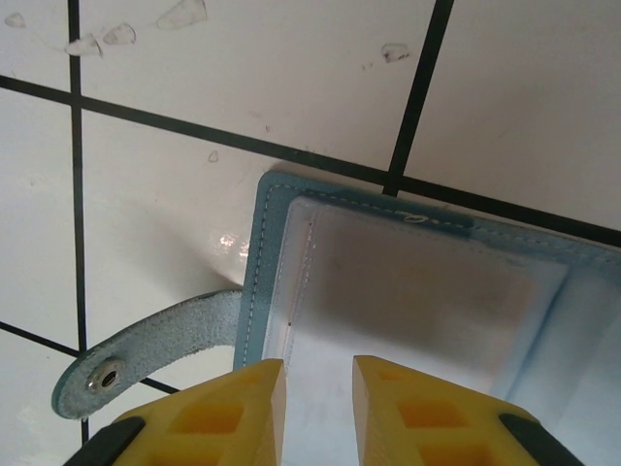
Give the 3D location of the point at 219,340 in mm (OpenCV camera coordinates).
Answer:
(-30, 35, 129)

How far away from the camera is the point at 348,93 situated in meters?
0.097

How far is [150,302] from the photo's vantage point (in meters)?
0.136

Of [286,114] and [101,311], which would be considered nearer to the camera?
[286,114]

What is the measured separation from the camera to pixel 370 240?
0.337 feet

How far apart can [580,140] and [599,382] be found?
0.060 meters

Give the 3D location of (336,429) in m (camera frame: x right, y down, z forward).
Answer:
(0.008, 0.062, 0.123)

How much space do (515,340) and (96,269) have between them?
13.7cm

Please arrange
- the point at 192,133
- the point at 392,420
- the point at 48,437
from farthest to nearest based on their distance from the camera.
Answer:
the point at 48,437 → the point at 192,133 → the point at 392,420

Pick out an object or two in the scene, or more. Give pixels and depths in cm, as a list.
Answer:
- white tiled table [243, 58]: 10.1 cm

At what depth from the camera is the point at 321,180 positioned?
0.106 m

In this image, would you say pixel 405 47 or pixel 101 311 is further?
pixel 101 311

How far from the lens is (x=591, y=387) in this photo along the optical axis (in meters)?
0.096

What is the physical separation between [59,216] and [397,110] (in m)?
0.119

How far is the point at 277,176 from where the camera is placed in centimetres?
10.8

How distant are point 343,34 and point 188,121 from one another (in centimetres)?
4.9

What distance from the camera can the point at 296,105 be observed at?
0.333 feet

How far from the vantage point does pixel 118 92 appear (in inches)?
4.46
